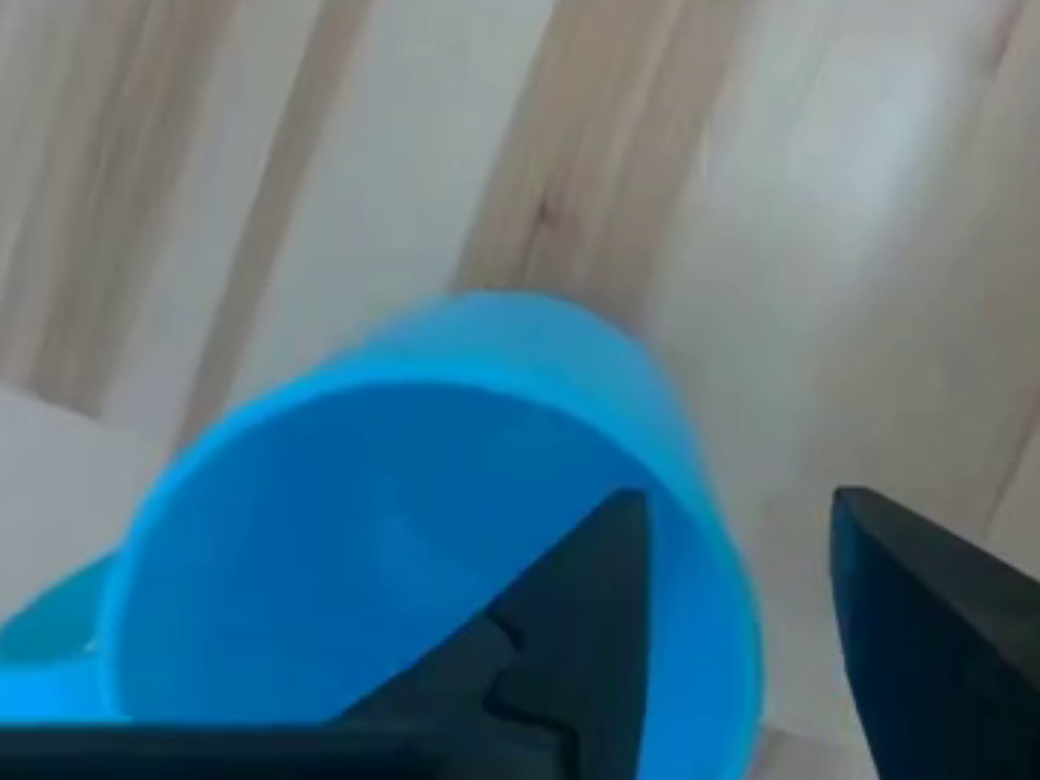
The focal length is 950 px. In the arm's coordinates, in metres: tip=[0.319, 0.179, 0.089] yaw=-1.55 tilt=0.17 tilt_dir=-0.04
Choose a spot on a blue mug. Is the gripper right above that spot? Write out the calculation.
Blue mug: pixel (220, 620)
Where the gripper would land: (692, 356)
Offset right in the picture ≈ -0.074 m
Offset up in the picture ≈ -0.025 m
Picture right, in the arm's axes = (cos(yaw), sin(yaw)) = (cos(-1.55), sin(-1.55)) = (0.021, -1.000)
Picture up, in the arm's axes = (-sin(yaw), cos(yaw)) = (1.000, 0.021)
Move = offset right × picture right + offset up × picture up = -0.074 × (0.021, -1.000) + (-0.025) × (1.000, 0.021) = (-0.027, 0.073) m
New position = tip + move = (0.319, 0.179) + (-0.027, 0.073) = (0.292, 0.252) m
Length of the move = √((-0.027)² + 0.073²) = 0.078 m
Lined up (within 0.02 m)? 0.078 ≥ 0.02, so no
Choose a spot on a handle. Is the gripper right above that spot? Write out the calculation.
Handle: pixel (33, 679)
Where the gripper would land: (692, 356)
Offset right in the picture ≈ -0.098 m
Offset up in the picture ≈ -0.031 m
Picture right, in the arm's axes = (cos(yaw), sin(yaw)) = (cos(-1.55), sin(-1.55)) = (0.021, -1.000)
Picture up, in the arm's axes = (-sin(yaw), cos(yaw)) = (1.000, 0.021)
Move = offset right × picture right + offset up × picture up = -0.098 × (0.021, -1.000) + (-0.031) × (1.000, 0.021) = (-0.033, 0.097) m
New position = tip + move = (0.319, 0.179) + (-0.033, 0.097) = (0.286, 0.276) m
Length of the move = √((-0.033)² + 0.097²) = 0.102 m
Lined up (within 0.02 m)? 0.102 ≥ 0.02, so no
